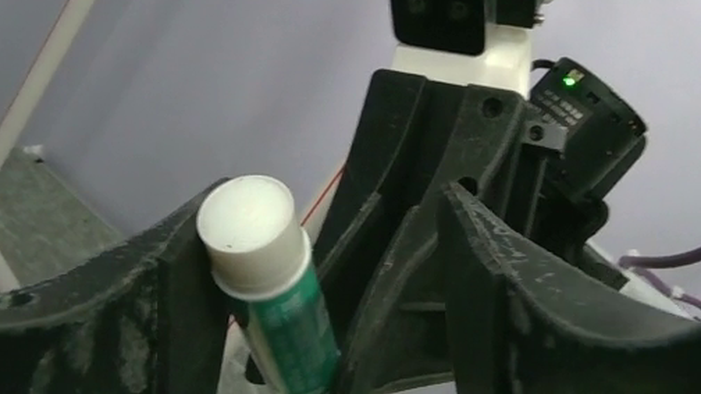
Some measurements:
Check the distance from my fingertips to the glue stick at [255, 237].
roughly 47 millimeters
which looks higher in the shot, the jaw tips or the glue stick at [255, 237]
the jaw tips
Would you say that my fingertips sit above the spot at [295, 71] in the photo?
no
